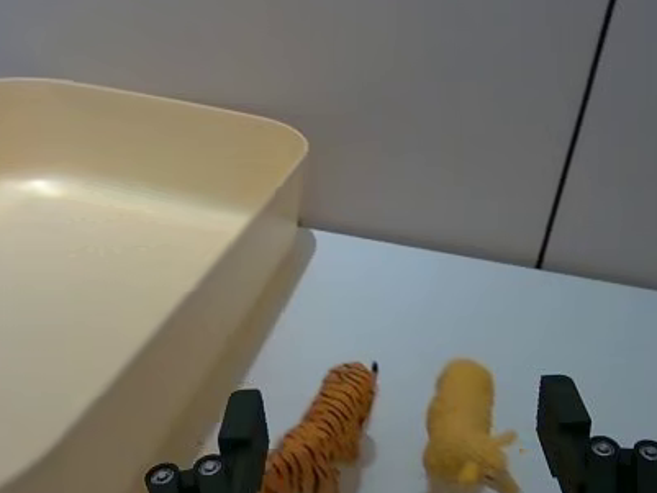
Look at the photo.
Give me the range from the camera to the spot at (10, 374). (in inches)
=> 13.2
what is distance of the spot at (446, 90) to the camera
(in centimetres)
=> 42.1
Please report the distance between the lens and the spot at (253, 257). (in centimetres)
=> 35.0
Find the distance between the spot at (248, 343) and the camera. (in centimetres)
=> 36.9
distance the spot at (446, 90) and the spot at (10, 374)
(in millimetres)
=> 302
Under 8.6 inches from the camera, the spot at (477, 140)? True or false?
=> false
